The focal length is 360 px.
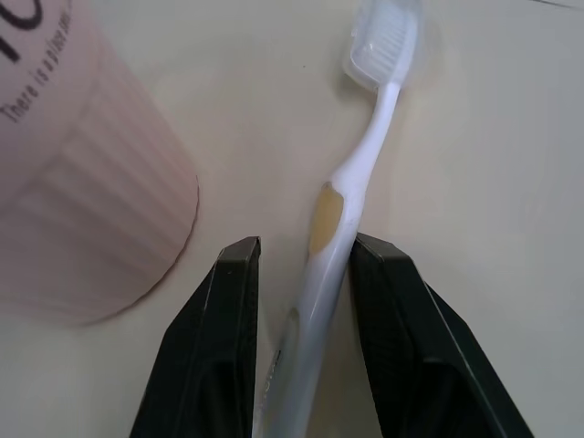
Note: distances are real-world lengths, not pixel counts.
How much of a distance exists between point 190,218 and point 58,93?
58 millimetres

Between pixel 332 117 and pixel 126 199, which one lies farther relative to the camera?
pixel 332 117

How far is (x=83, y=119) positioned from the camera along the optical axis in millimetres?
74

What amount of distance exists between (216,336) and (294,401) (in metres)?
0.030

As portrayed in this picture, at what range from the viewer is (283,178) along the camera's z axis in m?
0.127

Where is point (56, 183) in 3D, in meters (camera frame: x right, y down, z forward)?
(-0.046, -0.007, 0.072)

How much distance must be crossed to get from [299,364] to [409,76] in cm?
10.7

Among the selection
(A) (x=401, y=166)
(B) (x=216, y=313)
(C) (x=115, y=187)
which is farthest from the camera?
(A) (x=401, y=166)

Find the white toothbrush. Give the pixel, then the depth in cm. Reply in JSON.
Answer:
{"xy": [364, 155], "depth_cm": 11.3}

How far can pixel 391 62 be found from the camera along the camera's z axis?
0.415 feet

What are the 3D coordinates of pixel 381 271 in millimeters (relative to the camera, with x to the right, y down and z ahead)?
(19, 10, 71)

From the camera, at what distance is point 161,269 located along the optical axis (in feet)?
0.381

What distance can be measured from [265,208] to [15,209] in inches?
2.80

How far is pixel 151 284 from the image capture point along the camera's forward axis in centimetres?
11.6

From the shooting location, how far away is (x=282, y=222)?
120 millimetres

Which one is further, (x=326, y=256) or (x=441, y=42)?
(x=441, y=42)

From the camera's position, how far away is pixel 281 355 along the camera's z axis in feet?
0.278

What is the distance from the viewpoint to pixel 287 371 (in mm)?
81
